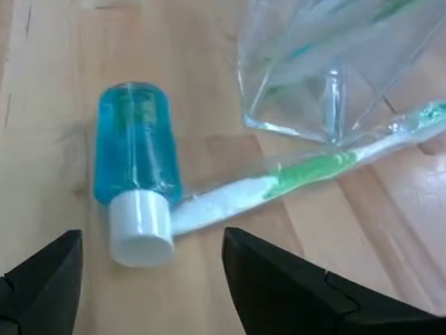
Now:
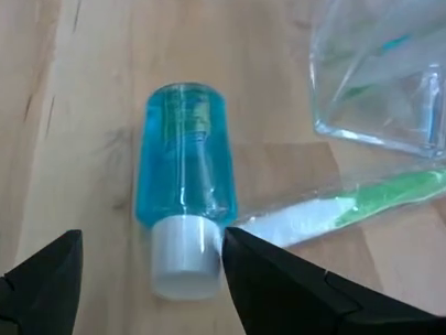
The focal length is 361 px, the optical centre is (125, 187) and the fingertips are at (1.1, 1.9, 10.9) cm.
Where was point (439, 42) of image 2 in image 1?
[337, 49]
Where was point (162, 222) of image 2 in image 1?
[118, 197]
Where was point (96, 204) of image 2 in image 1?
[56, 190]
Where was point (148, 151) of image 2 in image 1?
[102, 140]
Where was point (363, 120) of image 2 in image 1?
[282, 115]
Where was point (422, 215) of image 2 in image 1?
[329, 190]
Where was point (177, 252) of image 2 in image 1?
[132, 221]
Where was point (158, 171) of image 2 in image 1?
[112, 155]
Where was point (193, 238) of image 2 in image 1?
[146, 208]
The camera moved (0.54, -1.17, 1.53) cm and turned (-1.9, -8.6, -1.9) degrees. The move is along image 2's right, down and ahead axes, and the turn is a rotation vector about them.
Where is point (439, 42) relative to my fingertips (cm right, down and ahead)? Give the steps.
Match in image 1: (337, 49)
Lens distortion: small, but the point shifts too little to triangulate reliably
Estimated depth ≈ 12.8 cm
Right of the camera ≈ 11.3 cm
Down from the camera ≈ -5.2 cm
From the fingertips = (right, down, depth) − fingertips = (11.3, -5.2, 12.8) − (1.1, 1.9, 10.9) = (10.2, -7.1, 1.9) cm
Between the fingers? no
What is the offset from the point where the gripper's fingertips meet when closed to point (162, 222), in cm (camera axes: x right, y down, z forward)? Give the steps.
Match in image 1: (118, 197)
Lens distortion: small
Corrected for the turn = (118, 197) rotated by (1.9, 8.6, 1.9) degrees = (172, 186)
Shift in y = 186 − 222 = -36 px
Pixels from centre = 186 − 187 = -1 px
Depth = (focal length × move down − pixels from centre × move ahead) ÷ shift = (361 × (-1.17) − (-1) × 1.53) ÷ (-36) = (-422.37 − (-1.53)) ÷ (-36) = -420.84 ÷ (-36) = 11.7 cm
Right of the camera = (x − centre x) × depth ÷ focal length = (162 − 125) × 11.7 ÷ 361 = 1.2 cm
Down from the camera = (y − centre y) × depth ÷ focal length = (222 − 187) × 11.7 ÷ 361 = 1.1 cm
From the fingertips = (right, down, depth) − fingertips = (1.2, 1.1, 11.7) − (1.1, 1.9, 10.9) = (0.1, -0.8, 0.8) cm
Between the fingers? maybe
